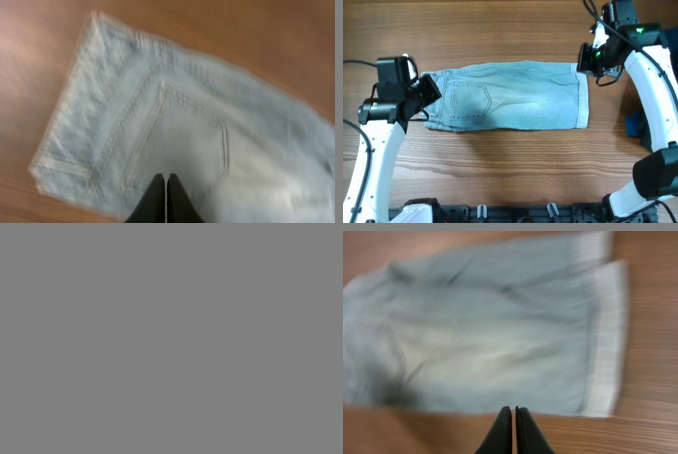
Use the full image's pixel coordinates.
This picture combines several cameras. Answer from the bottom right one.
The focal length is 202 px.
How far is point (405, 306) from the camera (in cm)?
33.0
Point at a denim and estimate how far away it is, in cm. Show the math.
Pixel: (482, 342)
Edges: (474, 246), (474, 413)
Apparent size = 413 - 246 = 167 px
Actual size ~ 26.0 cm
Depth = focal length * actual size / apparent size = 202 * 26.0 / 167 = 31.4 cm
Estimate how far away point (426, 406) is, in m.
0.37
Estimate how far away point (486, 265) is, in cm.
27.6
